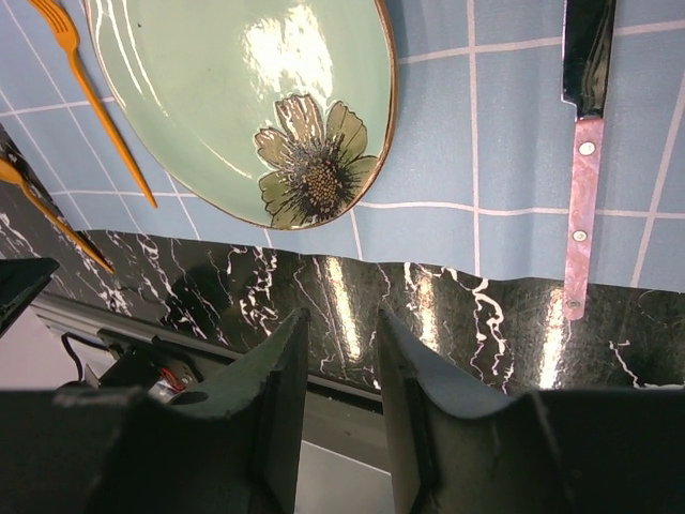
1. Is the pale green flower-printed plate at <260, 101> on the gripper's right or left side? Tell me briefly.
My answer: left.
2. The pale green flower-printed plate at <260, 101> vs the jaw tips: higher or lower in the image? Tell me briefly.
The pale green flower-printed plate at <260, 101> is higher in the image.
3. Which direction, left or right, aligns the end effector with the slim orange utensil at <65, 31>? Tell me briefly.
Left, as far as I can tell.
